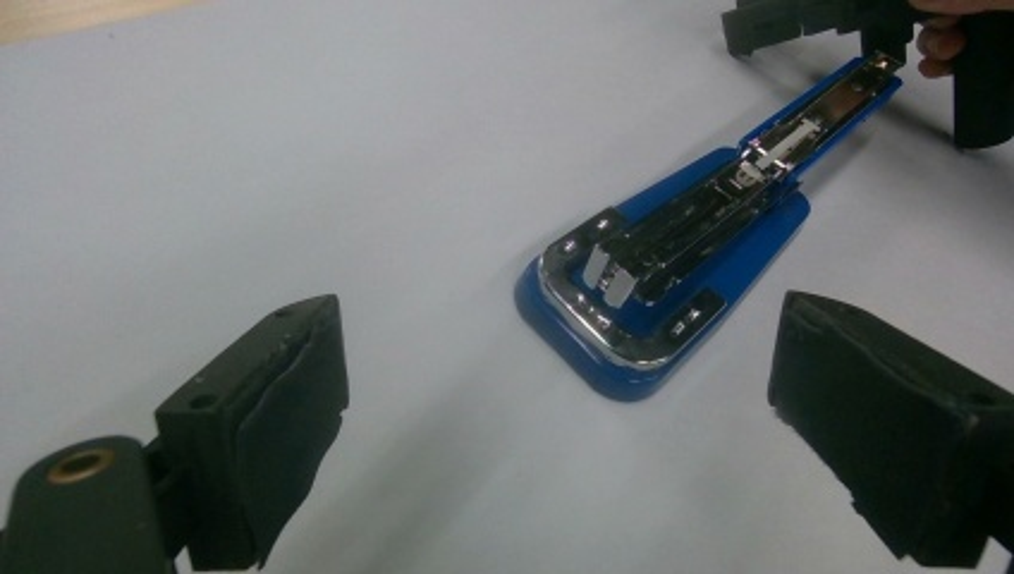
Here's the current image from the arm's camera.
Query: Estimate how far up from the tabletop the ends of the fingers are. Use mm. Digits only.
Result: 51
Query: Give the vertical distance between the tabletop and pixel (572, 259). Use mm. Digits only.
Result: 18
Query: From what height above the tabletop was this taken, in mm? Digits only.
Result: 145
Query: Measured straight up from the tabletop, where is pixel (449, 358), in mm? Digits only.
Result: 0
